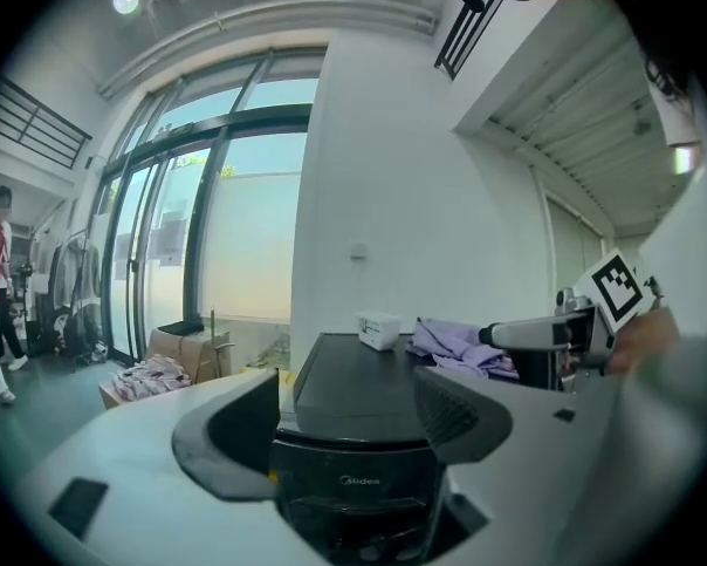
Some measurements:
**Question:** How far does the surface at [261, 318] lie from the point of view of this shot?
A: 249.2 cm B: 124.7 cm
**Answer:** B

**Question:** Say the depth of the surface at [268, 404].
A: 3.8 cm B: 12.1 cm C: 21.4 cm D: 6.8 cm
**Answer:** D

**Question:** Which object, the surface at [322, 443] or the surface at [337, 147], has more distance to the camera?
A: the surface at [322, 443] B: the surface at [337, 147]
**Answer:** B

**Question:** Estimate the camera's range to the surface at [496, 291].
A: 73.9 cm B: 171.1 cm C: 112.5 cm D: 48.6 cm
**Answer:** C

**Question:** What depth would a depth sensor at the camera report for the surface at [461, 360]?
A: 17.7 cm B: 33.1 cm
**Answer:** B

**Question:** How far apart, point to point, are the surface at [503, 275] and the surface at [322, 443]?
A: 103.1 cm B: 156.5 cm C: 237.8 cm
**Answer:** B

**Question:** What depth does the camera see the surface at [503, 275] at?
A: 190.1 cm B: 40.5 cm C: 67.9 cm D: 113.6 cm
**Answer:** D

